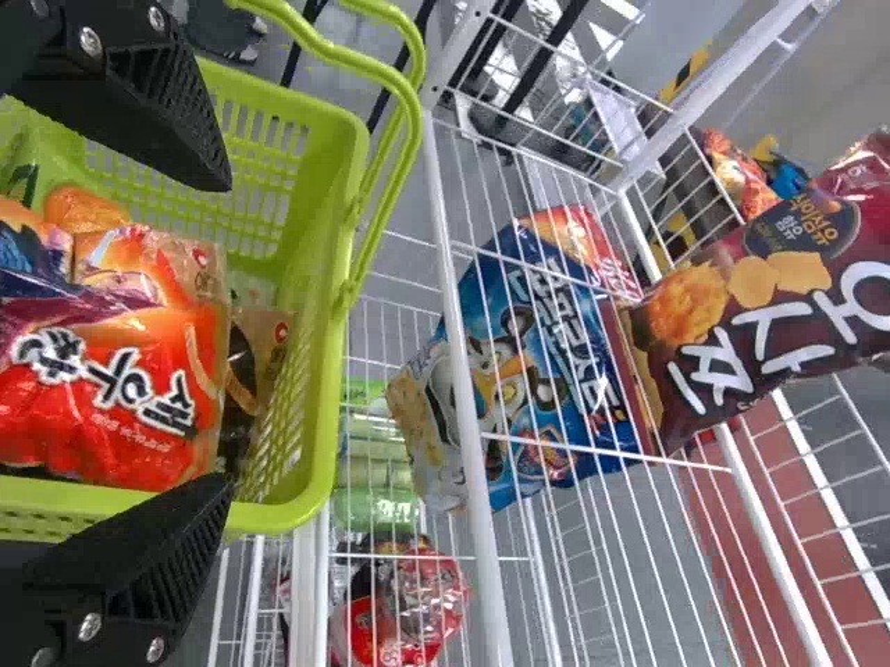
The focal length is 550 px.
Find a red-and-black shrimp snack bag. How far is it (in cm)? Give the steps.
Pixel: (783, 299)
Edge pixels: (736, 230), (832, 370)
Size in pixels = sqrt((832 - 736)^2 + (370 - 230)^2) = 170 px
Real size ≈ 11.9 cm
Distance = focal length * real size / size in pixels = 550 * 11.9 / 170 = 38.5 cm
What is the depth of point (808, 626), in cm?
36.7
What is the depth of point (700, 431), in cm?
40.3
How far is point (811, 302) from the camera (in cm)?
35.4
